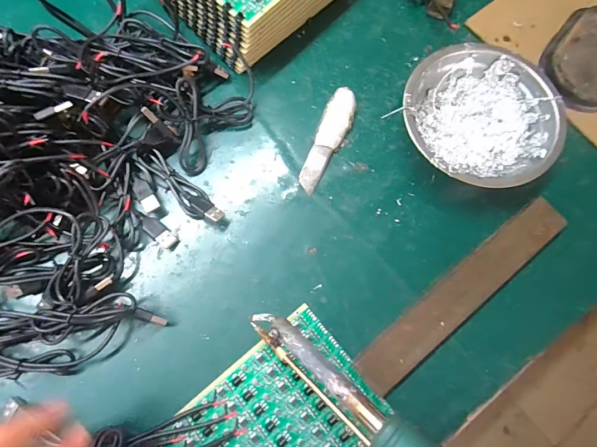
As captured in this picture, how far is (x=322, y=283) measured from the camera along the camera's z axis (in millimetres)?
283

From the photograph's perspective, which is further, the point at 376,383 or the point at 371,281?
the point at 371,281

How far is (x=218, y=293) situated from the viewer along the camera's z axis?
28.1 centimetres

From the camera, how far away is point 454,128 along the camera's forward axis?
312 millimetres

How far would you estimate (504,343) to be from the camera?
278mm

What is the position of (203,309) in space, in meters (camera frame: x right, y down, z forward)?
(-0.079, 0.071, 0.278)

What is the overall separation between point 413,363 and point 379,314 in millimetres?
42

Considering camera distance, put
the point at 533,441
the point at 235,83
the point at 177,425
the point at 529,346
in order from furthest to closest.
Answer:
the point at 533,441, the point at 235,83, the point at 529,346, the point at 177,425

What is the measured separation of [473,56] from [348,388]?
0.29 metres

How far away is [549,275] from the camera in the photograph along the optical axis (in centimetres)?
28.4

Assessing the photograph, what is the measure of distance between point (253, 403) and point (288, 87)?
27.6 centimetres

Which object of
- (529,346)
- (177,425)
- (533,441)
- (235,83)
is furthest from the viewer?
(533,441)

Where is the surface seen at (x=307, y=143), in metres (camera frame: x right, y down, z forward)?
(0.008, -0.072, 0.309)

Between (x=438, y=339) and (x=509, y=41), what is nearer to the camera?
(x=438, y=339)

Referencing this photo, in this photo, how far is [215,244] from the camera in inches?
11.24

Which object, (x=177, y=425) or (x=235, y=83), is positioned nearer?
(x=177, y=425)

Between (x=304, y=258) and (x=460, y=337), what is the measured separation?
13.8cm

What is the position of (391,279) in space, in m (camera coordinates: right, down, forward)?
(0.077, 0.047, 0.287)

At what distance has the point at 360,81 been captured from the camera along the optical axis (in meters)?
0.33

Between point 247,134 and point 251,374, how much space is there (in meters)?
0.20

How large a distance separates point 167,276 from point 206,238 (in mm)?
44

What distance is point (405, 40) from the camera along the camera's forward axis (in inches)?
13.45

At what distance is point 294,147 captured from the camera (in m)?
0.31
